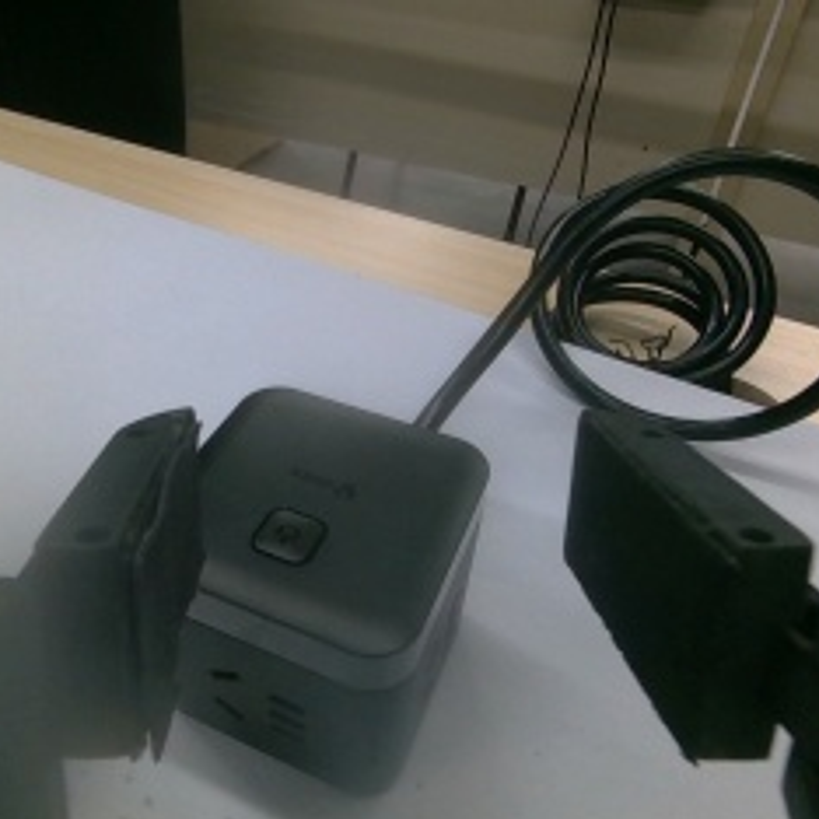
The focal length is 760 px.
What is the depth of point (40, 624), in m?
0.065
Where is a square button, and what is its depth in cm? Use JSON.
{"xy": [288, 533], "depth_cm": 14.5}
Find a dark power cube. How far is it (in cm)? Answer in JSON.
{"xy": [330, 579], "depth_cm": 13.8}
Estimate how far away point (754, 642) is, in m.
0.071
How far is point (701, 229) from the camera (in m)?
0.296
